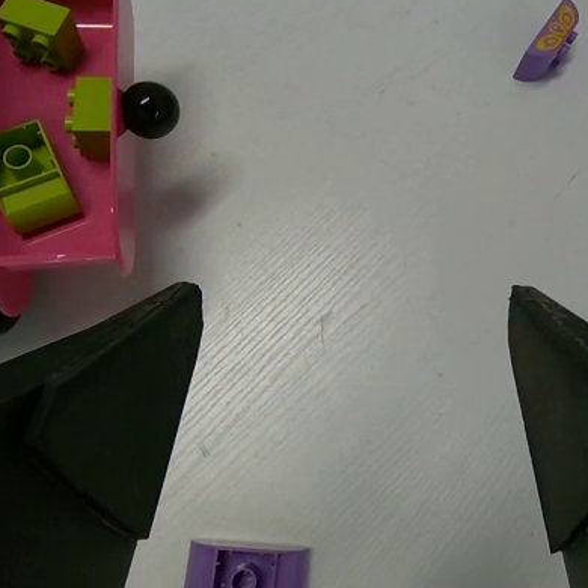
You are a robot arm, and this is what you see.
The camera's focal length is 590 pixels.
### Held up as a printed transparency and seen from its reverse side, which side of the dark round knob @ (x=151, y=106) would the purple lego @ (x=551, y=45) be on, left or right?
left

### Which would be the incorrect pick if the instruction was 'take the one on the left in this view', the purple lego @ (x=551, y=45) or the dark round knob?
the purple lego

